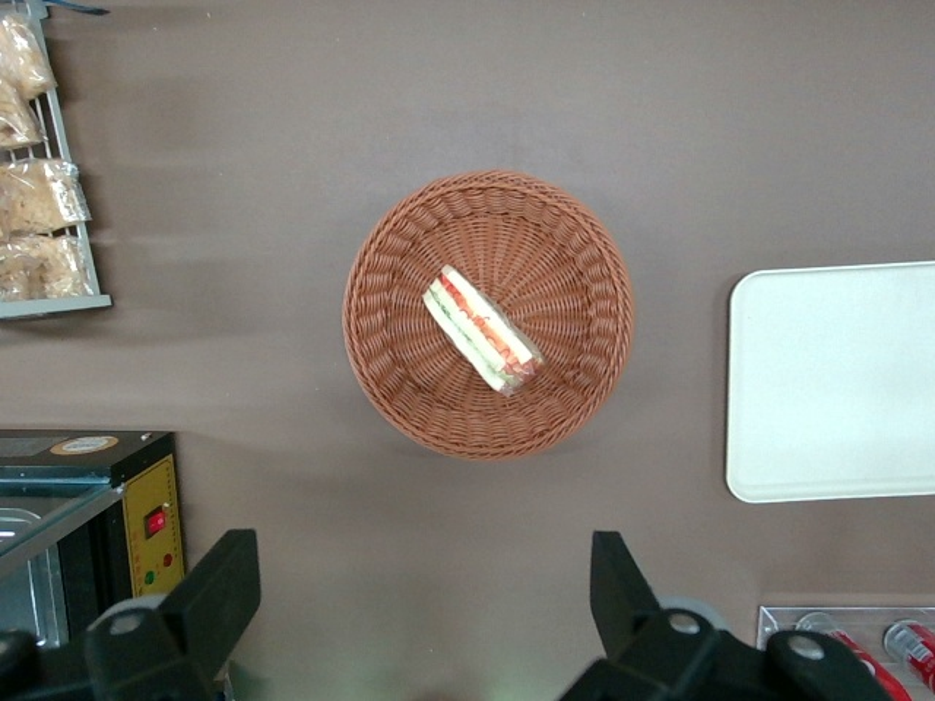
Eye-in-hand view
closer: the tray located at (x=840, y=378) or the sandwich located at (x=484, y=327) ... sandwich
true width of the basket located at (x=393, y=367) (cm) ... 29.3
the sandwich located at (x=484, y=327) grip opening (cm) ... 5.4
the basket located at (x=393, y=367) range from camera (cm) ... 62.0
